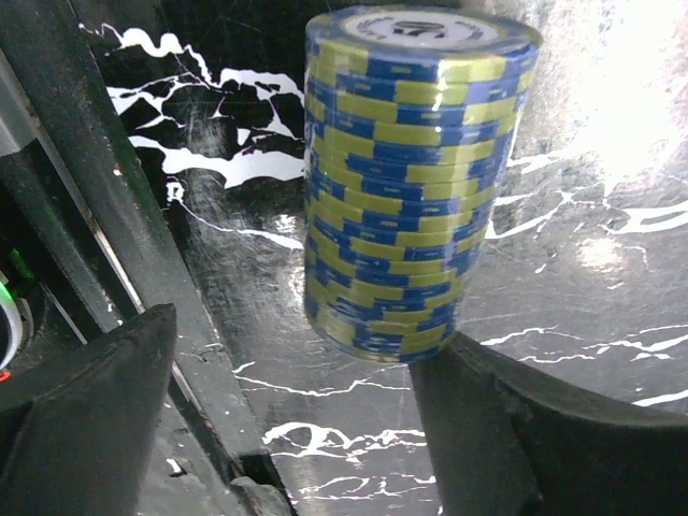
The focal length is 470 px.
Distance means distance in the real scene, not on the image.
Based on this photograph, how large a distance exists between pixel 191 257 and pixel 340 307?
0.06 metres

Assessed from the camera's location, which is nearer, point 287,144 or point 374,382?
point 287,144

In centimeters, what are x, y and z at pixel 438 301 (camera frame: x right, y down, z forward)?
(1.9, 0.9, 9.7)

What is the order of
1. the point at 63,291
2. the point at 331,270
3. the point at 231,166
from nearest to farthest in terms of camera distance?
the point at 331,270 < the point at 231,166 < the point at 63,291

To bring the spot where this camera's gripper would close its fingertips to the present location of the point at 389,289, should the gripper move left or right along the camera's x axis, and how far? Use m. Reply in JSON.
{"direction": "right", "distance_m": 0.027}

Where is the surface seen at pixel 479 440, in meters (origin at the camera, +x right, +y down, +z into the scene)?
(0.026, 0.035, 0.092)

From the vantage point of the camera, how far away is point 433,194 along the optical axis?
8.1 cm

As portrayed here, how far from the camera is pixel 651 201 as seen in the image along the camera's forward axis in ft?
0.42

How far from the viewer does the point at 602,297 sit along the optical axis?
0.15 m

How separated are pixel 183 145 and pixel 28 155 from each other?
0.05m

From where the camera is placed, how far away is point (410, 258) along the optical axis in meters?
0.09

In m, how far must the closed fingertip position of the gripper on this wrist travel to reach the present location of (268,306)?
0.007

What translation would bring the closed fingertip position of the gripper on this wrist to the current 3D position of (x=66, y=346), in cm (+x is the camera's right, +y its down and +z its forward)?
(-8.3, 1.4, 1.1)

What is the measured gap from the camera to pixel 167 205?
125mm

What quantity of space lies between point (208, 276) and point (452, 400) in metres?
0.08

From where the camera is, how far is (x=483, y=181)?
0.276 ft

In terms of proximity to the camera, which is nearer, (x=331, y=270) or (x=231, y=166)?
(x=331, y=270)

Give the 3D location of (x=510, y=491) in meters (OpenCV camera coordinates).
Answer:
(0.028, 0.039, 0.080)

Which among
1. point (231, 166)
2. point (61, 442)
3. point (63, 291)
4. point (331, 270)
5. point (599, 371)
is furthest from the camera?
point (599, 371)

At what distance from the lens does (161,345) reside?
0.13 metres

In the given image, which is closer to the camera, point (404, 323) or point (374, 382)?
point (404, 323)

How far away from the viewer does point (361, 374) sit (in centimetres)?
17.0

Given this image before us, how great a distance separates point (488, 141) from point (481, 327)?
3.52 inches

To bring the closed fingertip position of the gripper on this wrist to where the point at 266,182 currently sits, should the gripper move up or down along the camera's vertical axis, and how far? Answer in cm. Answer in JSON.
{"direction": "up", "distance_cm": 3.9}

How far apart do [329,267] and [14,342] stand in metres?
0.10

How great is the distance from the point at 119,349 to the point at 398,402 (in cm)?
11.3

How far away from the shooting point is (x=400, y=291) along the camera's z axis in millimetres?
93
